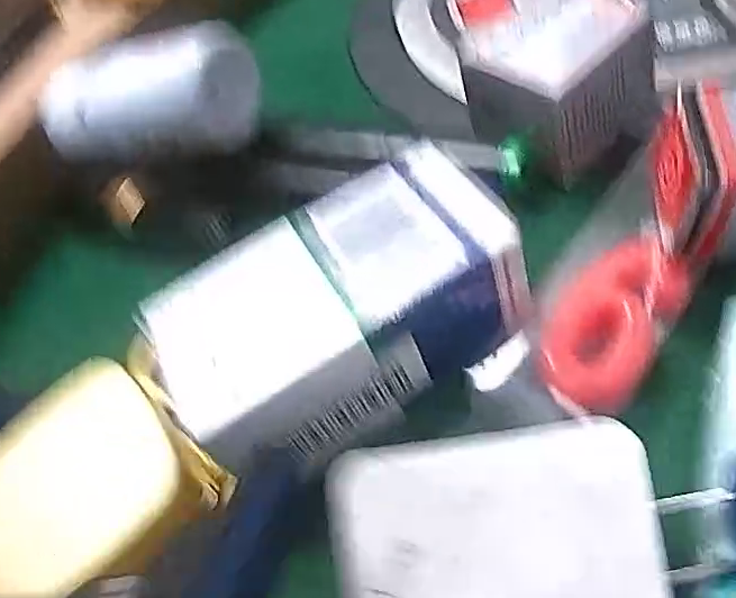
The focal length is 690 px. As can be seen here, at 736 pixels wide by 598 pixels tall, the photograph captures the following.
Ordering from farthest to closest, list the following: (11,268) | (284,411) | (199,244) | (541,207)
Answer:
1. (11,268)
2. (199,244)
3. (541,207)
4. (284,411)

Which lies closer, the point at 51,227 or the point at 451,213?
the point at 451,213

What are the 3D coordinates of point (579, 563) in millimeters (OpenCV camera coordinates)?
(32, 43, 101)

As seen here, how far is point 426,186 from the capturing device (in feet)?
0.486

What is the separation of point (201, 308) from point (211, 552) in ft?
0.220

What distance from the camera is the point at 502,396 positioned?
0.497 feet

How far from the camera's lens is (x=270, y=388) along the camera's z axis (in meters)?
0.130

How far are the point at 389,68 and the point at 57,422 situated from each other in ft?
0.545

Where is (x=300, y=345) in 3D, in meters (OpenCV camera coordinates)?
(-0.013, 0.009, 0.133)

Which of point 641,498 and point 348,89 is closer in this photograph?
point 641,498

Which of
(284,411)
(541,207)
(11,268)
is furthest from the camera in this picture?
(11,268)

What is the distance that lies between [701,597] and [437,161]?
10.6cm

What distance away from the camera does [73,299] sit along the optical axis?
0.218 metres

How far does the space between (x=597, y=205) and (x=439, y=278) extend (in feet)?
0.219

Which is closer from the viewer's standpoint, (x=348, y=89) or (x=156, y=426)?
(x=156, y=426)

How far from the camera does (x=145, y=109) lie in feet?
0.646

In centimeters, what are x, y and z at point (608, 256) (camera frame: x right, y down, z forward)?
(5.6, -1.0, 15.5)

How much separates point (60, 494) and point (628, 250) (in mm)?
143

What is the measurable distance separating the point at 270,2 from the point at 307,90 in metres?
0.086

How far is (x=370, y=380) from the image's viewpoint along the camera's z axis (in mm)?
139

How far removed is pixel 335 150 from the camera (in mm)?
201

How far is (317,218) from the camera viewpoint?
0.150 meters

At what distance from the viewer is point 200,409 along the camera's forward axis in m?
0.131
